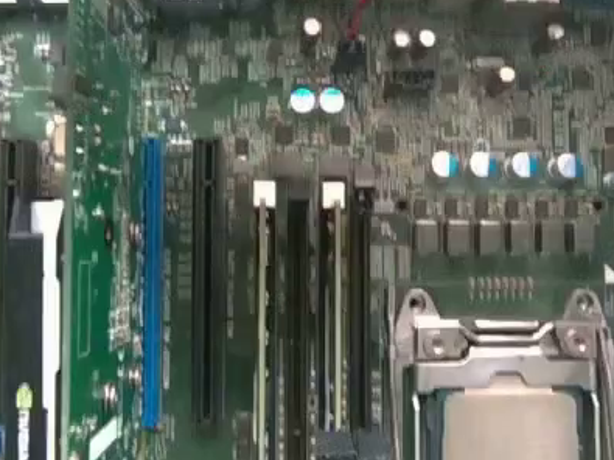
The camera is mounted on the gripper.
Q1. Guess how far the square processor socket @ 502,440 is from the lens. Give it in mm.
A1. Maybe 195mm.

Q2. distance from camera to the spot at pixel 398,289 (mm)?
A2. The spot at pixel 398,289 sits about 202mm away.

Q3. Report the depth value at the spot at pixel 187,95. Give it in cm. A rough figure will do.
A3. 20cm or so.

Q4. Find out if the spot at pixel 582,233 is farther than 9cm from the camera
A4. yep

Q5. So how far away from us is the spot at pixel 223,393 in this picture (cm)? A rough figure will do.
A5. It's about 20cm away.

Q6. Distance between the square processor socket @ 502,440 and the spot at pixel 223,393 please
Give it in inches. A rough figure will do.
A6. Roughly 4in.

